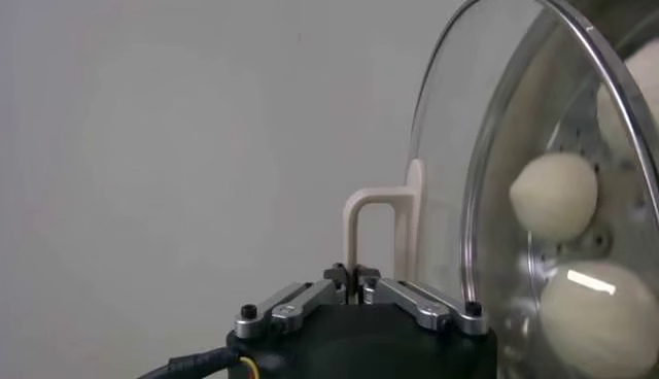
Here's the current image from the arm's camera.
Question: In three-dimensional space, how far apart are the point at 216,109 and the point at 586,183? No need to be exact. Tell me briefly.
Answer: 0.47 m

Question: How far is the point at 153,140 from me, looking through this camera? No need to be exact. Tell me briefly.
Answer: Its depth is about 0.52 m.

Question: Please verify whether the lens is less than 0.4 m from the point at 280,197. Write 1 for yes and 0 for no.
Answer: 0

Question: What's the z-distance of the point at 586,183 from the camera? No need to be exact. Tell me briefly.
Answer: Maybe 0.27 m.

